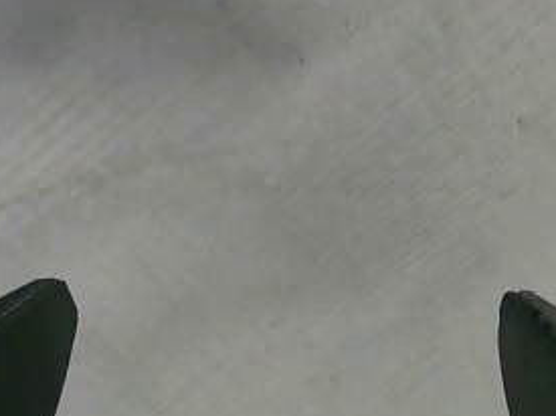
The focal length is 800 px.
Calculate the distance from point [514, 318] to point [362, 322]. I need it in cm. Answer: Roughly 12.1 centimeters.
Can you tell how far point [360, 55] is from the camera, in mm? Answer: Maybe 210 millimeters.
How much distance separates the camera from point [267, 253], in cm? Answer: Somewhere near 23.5 centimeters.
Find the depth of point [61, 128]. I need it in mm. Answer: 201 millimeters or so.
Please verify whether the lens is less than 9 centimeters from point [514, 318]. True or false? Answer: False
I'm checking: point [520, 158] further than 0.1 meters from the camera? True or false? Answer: True
